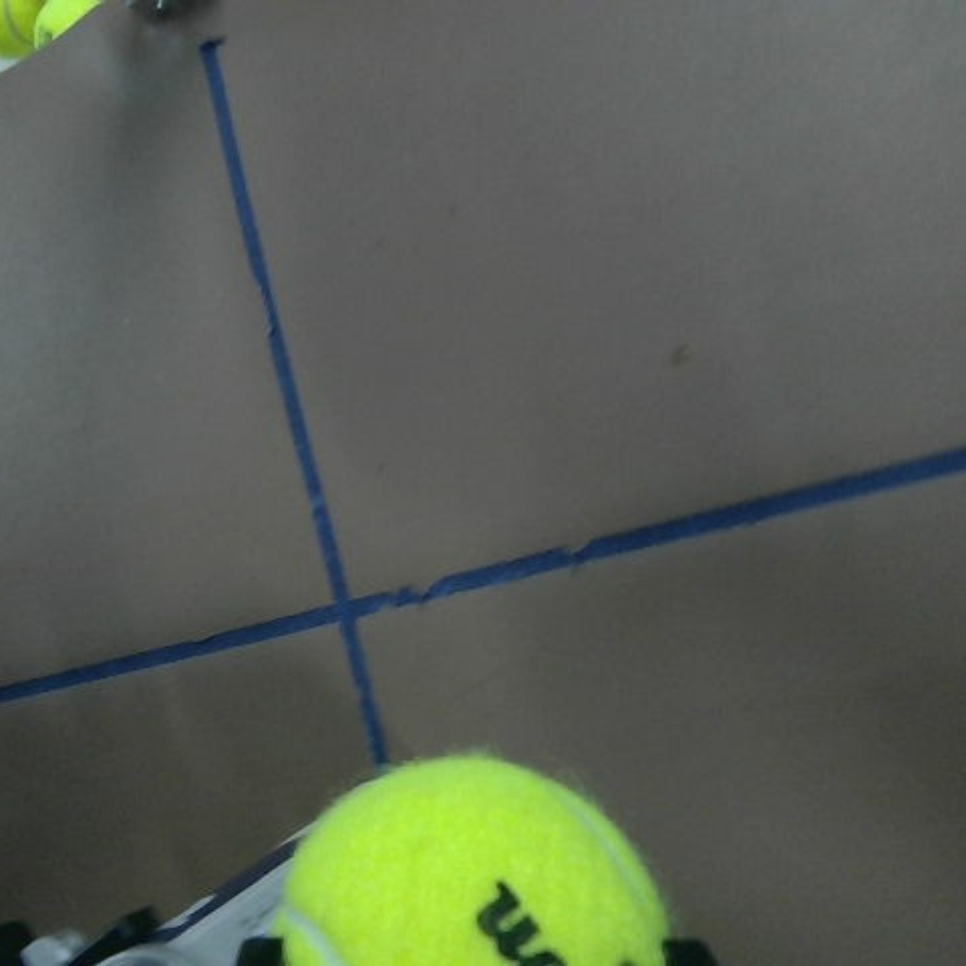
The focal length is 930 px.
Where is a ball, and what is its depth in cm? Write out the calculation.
Location: (467, 860)
Edge pixels: (294, 860), (640, 860)
Span in pixels = 640 - 294 = 346 px
Real span ~ 5.1 cm
Depth = focal length * real span / span in pixels = 930 * 5.1 / 346 = 13.7 cm
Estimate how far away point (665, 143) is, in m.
0.432
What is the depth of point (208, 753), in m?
0.534
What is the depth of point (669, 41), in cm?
43.3
